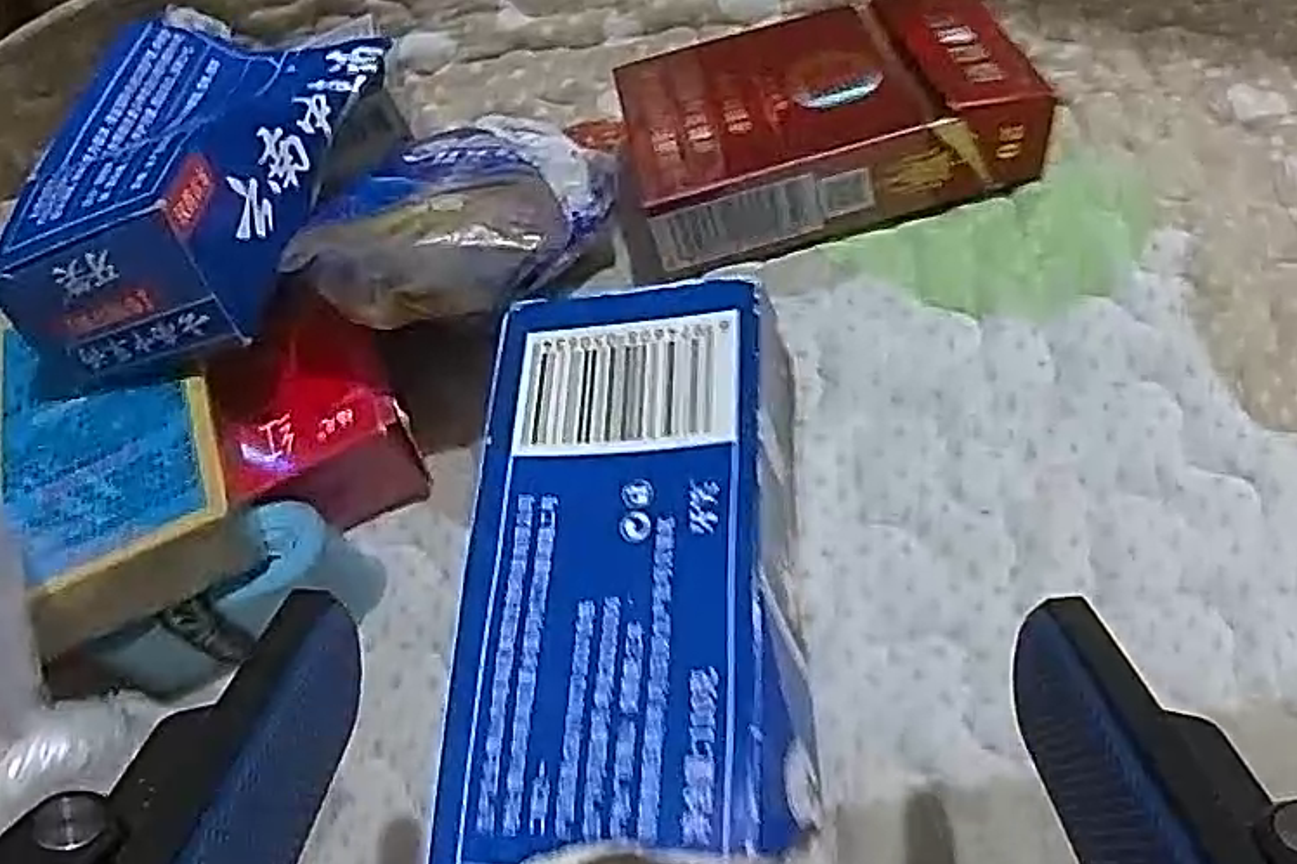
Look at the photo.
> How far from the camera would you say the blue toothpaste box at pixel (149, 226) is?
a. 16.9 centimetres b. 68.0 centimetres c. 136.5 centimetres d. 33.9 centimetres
a
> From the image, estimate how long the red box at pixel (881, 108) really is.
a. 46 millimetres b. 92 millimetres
b
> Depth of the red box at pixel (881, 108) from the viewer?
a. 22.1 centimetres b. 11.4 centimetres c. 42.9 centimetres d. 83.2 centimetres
a
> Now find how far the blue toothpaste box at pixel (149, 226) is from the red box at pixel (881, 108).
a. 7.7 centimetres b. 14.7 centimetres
b
